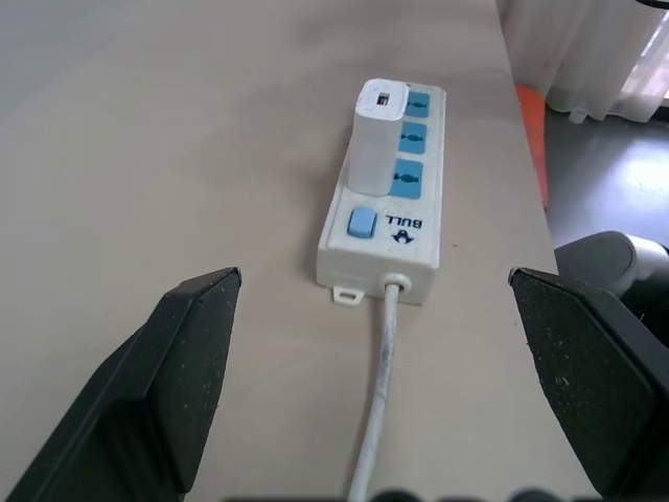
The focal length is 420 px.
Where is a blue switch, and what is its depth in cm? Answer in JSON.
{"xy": [363, 217], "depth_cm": 19.7}
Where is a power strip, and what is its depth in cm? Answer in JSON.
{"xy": [379, 241], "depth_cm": 19.3}
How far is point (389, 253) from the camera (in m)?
0.188
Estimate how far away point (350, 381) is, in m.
0.182
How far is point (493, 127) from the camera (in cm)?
32.1
